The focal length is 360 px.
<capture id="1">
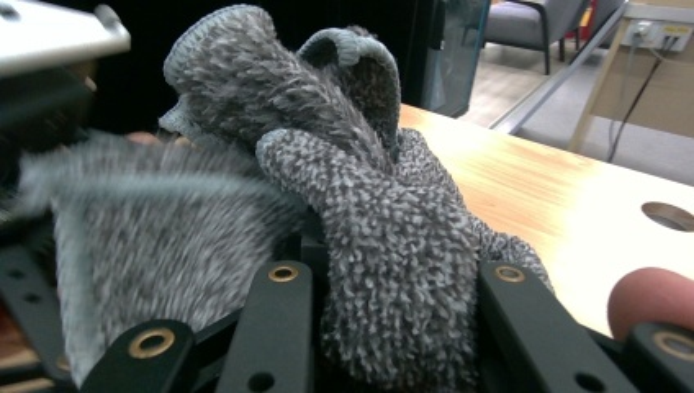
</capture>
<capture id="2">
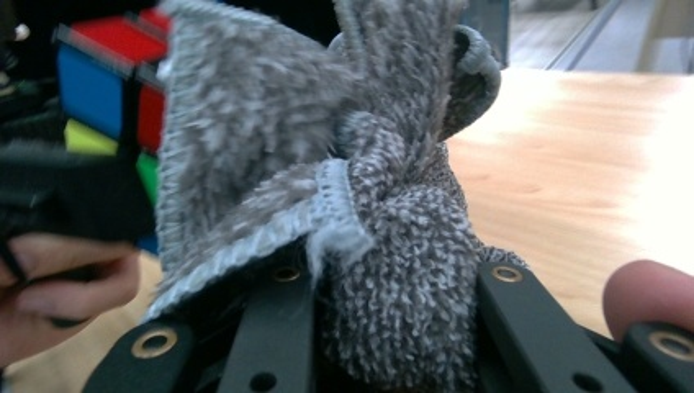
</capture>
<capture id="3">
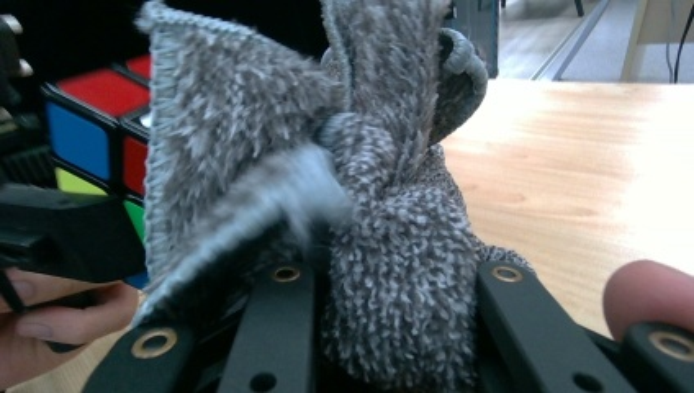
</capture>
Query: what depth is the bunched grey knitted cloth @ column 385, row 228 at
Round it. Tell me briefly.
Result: Roughly 7 centimetres from the viewpoint.
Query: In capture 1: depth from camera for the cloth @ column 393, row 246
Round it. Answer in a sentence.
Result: It's about 7 centimetres away.
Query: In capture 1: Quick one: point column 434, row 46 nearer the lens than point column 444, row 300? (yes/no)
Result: No.
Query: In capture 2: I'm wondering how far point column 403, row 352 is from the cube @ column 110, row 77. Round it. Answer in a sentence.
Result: It comes to 8 centimetres.
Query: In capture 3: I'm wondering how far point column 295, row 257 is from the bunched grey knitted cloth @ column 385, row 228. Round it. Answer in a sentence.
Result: I get 2 centimetres.
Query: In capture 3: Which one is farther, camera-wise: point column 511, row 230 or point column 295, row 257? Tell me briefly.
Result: Point column 511, row 230, I'd say.
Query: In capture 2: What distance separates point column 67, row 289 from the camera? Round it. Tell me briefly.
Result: Somewhere near 15 centimetres.
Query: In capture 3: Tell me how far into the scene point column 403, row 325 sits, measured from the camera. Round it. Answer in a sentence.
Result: It's 6 centimetres away.
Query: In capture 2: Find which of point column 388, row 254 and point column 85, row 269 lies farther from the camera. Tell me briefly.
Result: Point column 85, row 269, I'd say.
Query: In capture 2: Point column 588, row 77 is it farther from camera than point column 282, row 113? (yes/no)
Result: Yes.
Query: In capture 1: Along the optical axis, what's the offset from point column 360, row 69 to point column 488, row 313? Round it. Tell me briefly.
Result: Around -5 centimetres, I think.
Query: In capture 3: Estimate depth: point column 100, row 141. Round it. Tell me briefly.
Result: Estimated at 8 centimetres.
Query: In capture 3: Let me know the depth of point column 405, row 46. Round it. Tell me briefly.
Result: 9 centimetres, roughly.
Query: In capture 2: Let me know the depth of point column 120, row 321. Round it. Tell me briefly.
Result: Around 28 centimetres.
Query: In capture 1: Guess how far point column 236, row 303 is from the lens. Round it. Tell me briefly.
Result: 9 centimetres or so.
